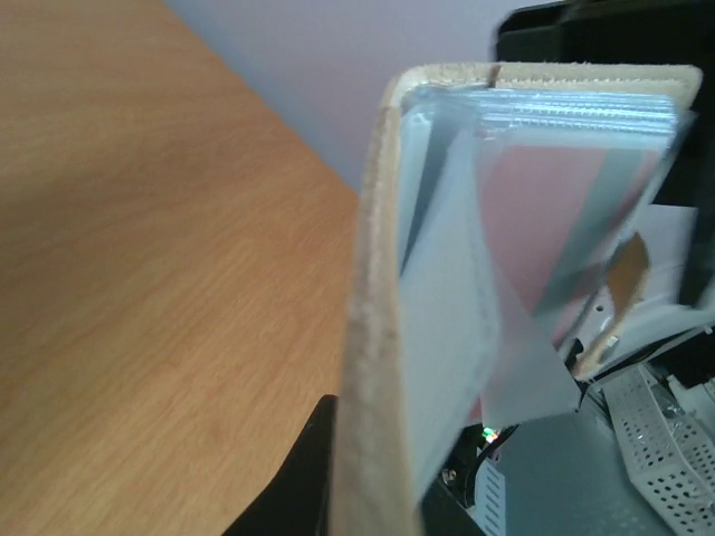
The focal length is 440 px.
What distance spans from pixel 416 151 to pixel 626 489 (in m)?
0.761

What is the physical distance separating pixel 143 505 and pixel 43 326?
0.117 meters

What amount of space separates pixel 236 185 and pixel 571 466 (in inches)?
21.76

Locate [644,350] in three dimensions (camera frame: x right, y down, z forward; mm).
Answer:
(251, 74, 375)

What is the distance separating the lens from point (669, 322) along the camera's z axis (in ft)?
1.157

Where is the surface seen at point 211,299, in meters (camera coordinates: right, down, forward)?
(-0.114, 0.028, 0.352)

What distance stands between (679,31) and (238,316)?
0.321 meters

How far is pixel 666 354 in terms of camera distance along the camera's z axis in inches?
48.29

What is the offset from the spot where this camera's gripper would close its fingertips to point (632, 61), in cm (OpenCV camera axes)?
(8.3, -9.4, 3.4)

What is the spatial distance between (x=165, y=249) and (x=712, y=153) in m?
0.341

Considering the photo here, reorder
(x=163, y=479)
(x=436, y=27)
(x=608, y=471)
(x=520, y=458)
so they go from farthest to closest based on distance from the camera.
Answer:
(x=608, y=471) > (x=436, y=27) > (x=520, y=458) > (x=163, y=479)

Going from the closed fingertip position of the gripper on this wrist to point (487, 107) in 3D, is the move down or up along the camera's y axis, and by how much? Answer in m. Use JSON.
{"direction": "up", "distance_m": 0.062}

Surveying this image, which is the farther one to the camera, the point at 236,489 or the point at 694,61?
the point at 236,489

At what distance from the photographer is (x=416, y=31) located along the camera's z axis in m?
0.597

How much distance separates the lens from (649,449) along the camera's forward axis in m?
0.654

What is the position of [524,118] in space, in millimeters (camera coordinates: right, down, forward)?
(32, -27, 81)

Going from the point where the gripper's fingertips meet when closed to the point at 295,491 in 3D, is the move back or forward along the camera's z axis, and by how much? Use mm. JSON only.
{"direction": "back", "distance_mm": 37}

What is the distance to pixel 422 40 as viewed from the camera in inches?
23.59

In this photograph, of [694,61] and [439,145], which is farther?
[694,61]

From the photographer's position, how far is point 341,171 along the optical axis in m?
0.697

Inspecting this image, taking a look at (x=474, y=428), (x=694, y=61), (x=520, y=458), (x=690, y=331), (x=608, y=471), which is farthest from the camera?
(x=608, y=471)

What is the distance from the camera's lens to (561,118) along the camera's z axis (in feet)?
0.269

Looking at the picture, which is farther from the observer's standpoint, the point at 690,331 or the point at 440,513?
the point at 690,331

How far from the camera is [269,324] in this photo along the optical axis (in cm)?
37.8

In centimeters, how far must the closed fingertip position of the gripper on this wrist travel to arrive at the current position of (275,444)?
23.8

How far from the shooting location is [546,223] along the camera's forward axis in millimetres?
98

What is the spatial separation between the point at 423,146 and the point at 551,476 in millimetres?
569
